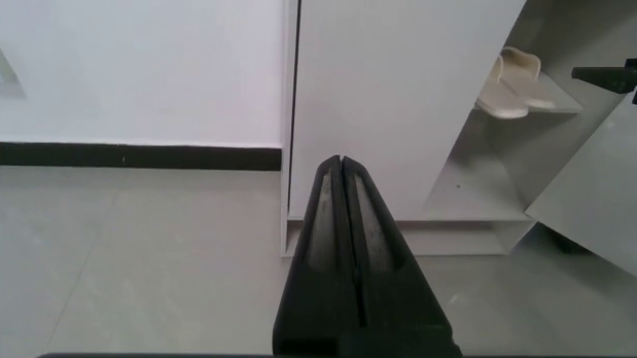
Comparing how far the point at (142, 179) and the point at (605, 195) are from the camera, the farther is the point at (142, 179).
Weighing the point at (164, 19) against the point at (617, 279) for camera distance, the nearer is the point at (164, 19).
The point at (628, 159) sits 52 cm from the camera.
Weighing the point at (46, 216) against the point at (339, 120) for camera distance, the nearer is the point at (339, 120).
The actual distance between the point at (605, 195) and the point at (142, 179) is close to 97 cm.
